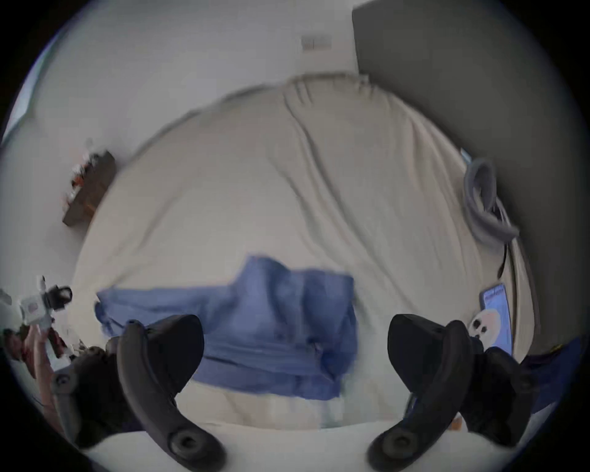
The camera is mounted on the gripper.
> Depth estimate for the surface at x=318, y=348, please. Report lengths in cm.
21.4
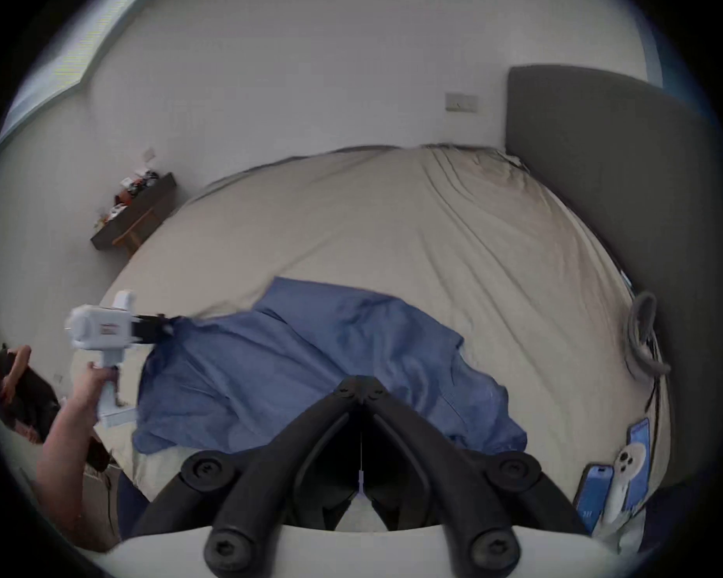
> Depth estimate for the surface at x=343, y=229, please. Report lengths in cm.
53.0
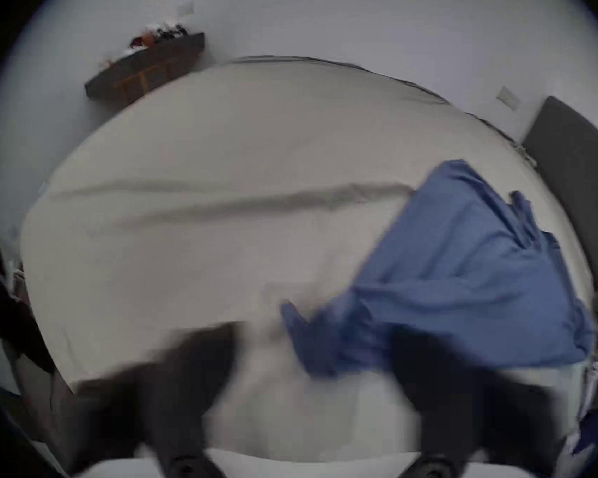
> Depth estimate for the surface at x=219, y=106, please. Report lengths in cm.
39.6
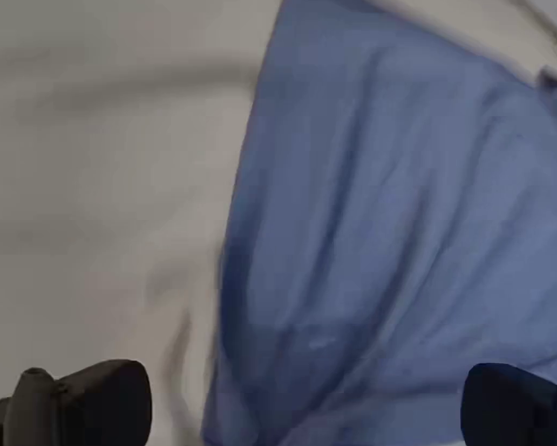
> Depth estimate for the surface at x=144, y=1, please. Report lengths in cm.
25.0
